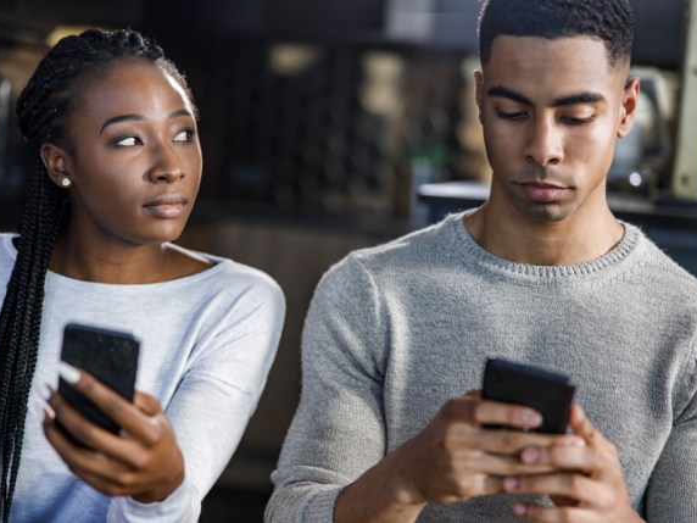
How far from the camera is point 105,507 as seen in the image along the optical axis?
1506 millimetres

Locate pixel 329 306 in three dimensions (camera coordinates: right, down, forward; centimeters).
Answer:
(-3, 7, 157)

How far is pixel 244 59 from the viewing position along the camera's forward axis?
507 centimetres

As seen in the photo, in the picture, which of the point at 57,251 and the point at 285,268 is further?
the point at 285,268

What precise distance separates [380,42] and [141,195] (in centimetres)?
341

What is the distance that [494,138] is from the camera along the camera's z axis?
4.78 ft

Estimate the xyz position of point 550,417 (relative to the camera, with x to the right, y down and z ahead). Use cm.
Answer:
(21, 16, 111)

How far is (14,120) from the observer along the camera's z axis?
3794 millimetres

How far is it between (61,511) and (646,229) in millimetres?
1526

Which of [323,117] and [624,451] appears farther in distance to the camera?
[323,117]

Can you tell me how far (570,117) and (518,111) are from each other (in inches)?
2.7

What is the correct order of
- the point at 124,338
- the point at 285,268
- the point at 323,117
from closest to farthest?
the point at 124,338
the point at 285,268
the point at 323,117

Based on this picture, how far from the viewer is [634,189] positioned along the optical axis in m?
2.96

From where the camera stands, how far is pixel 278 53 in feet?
16.5

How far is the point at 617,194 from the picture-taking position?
297cm

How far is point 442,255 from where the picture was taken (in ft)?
5.25

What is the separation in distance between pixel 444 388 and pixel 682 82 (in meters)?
1.44

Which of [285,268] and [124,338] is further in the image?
[285,268]

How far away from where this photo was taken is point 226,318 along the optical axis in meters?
1.58

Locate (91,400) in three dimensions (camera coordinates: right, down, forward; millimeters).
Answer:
(-251, 136, 1065)

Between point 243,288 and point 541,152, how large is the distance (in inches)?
19.5

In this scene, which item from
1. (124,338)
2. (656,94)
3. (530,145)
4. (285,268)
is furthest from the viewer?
(285,268)

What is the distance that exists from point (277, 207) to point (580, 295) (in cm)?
324
